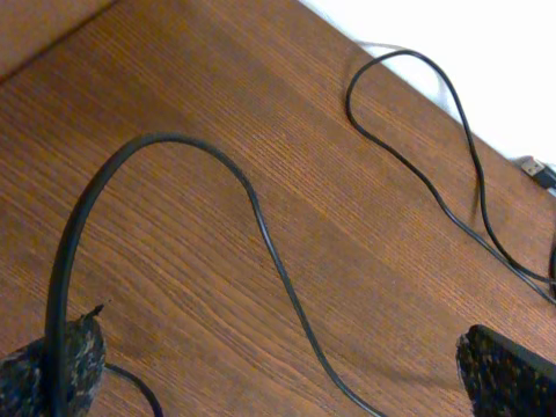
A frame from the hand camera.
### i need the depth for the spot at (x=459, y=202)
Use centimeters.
27.6 centimeters

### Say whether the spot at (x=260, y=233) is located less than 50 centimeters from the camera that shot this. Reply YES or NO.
YES

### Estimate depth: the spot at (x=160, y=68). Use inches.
9.8 inches

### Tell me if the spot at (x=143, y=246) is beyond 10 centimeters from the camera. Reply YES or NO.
YES

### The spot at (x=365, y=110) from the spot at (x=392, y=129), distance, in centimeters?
2.5 centimeters

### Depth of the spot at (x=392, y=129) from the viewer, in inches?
11.1 inches

